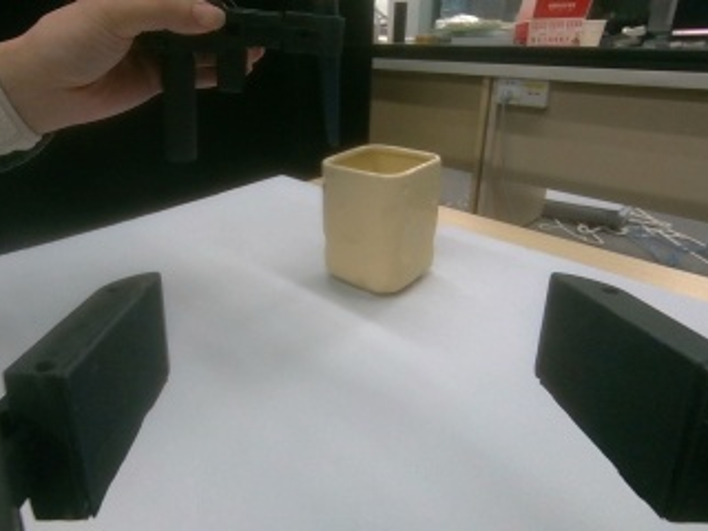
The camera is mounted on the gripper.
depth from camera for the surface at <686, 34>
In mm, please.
1691
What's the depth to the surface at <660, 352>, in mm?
84
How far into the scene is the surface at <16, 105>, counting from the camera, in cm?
28.2
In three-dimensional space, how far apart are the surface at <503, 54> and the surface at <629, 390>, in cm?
150.4
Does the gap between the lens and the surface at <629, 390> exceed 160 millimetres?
no
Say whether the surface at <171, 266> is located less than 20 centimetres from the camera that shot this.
no
